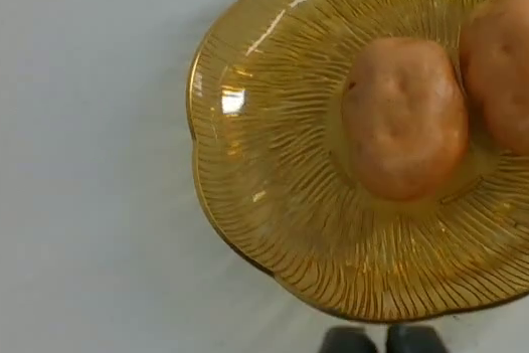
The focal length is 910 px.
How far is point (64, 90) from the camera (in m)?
0.565
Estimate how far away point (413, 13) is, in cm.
53.7
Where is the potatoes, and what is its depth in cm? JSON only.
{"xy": [403, 117], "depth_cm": 45.2}
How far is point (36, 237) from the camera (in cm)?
53.3
